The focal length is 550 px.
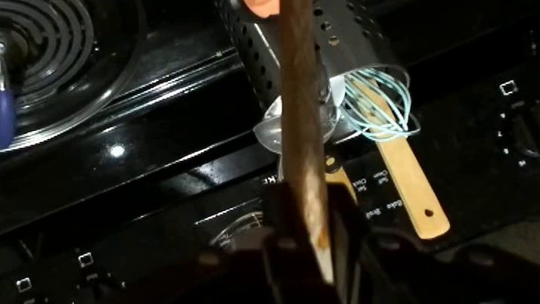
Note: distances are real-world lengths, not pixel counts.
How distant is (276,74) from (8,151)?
0.364m

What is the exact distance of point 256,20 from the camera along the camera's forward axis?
37.0cm

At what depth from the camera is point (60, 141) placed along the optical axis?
0.638m

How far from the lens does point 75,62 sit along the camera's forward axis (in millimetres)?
543

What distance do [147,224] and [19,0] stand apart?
257mm

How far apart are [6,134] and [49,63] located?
0.105 meters

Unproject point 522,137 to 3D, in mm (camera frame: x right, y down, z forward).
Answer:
(244, -14, 575)

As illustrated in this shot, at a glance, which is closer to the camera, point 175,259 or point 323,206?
point 323,206

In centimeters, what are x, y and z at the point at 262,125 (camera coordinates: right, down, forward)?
(-0.6, -1.8, 38.9)

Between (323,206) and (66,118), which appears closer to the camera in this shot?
(323,206)

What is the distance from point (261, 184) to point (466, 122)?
21.7 cm

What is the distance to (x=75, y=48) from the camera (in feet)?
1.723

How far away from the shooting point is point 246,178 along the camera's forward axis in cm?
59.6

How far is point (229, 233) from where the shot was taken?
57.2cm

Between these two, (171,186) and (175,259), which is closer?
(175,259)

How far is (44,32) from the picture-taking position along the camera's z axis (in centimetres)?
49.3

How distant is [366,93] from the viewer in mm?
462
